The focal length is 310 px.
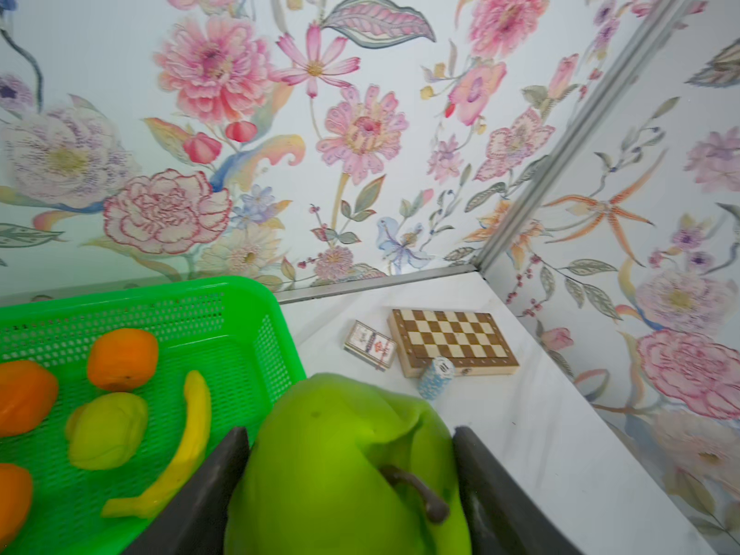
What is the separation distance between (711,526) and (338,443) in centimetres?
88.9

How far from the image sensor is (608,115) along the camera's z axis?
64.8cm

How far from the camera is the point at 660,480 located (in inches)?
25.66

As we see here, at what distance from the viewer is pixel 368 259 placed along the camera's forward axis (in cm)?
69.8

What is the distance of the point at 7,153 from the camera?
29.0 centimetres

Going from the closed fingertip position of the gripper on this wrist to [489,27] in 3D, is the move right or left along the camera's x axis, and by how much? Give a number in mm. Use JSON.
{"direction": "right", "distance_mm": 177}

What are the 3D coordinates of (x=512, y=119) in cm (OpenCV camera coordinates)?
(26.5, -27.9, 59.8)

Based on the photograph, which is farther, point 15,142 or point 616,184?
point 616,184

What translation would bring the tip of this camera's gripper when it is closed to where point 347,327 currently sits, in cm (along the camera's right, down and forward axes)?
(-3.8, 3.8, 49.2)

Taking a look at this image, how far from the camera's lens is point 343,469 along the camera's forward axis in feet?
0.222

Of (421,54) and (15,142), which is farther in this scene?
(421,54)

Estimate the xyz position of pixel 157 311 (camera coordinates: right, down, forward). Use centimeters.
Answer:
(-28.9, 4.3, 40.5)

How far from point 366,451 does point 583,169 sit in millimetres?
814

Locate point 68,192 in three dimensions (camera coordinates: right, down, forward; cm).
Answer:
(-35.4, -9.3, 33.8)

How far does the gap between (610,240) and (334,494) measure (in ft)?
2.605

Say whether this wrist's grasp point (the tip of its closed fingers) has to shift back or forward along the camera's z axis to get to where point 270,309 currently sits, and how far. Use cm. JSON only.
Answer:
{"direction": "forward", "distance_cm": 34.3}

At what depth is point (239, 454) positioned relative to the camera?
0.085m

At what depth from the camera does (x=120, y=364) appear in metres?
0.355

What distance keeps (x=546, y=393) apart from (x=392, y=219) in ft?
1.465

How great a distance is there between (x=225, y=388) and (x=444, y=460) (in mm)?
431

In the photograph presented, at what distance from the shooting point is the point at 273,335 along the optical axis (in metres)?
0.427

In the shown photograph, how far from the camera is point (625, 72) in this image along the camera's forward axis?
604 mm

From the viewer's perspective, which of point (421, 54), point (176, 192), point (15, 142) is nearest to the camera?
point (15, 142)

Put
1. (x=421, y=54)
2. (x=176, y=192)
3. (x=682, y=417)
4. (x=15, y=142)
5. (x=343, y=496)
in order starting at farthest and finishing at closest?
(x=682, y=417) > (x=421, y=54) > (x=176, y=192) > (x=15, y=142) > (x=343, y=496)

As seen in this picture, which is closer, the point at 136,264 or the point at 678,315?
the point at 136,264

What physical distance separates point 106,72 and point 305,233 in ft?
1.079

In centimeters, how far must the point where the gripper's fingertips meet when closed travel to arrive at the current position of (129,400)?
36.6
